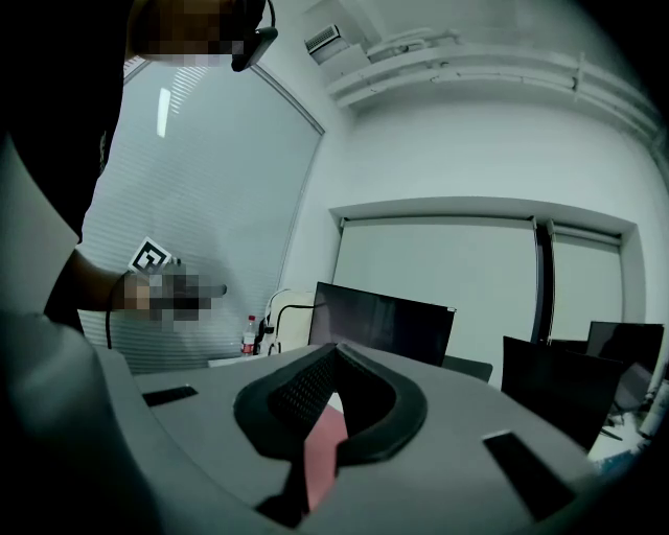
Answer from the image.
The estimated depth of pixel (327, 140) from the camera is 106.0 cm.
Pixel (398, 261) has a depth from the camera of 94.2 cm.
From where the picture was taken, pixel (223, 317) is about 63.9 cm away.
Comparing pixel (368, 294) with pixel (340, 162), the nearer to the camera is pixel (368, 294).
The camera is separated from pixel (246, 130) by 60.3 cm.
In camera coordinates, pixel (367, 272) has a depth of 105.0 cm.
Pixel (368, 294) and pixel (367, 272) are 42.8 cm apart.
